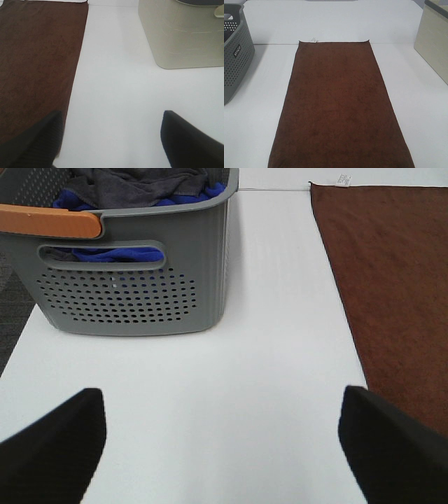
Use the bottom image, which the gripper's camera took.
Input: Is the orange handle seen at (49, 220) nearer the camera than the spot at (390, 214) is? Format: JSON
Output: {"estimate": true}
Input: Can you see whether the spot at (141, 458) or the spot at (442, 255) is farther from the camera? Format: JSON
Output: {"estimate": "spot at (442, 255)"}
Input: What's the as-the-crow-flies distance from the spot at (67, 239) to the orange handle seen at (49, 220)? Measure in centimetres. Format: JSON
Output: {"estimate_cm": 3.2}
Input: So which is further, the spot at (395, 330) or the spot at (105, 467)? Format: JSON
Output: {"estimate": "spot at (395, 330)"}
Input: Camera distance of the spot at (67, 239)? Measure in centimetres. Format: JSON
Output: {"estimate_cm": 33.4}
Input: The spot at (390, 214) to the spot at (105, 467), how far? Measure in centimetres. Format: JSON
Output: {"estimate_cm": 53.1}
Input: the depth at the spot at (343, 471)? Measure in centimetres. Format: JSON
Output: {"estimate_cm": 36.6}
